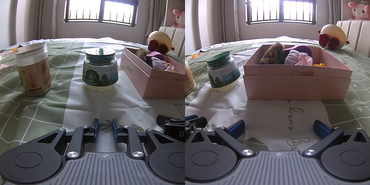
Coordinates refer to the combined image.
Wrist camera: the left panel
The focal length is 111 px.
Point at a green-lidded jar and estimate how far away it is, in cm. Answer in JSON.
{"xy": [100, 69], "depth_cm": 21.4}
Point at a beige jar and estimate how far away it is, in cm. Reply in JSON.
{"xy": [33, 69], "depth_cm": 17.1}
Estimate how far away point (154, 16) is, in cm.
151.9
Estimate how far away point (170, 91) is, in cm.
22.0
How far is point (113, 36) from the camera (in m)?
1.914
